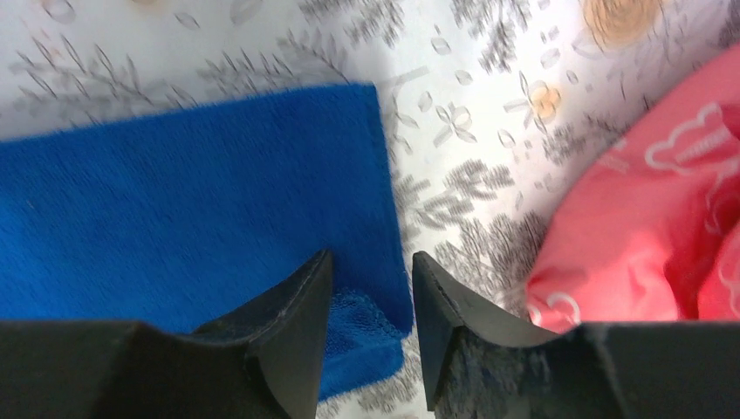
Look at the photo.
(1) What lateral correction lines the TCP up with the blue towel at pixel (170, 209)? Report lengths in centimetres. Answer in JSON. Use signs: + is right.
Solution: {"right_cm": -6.7}
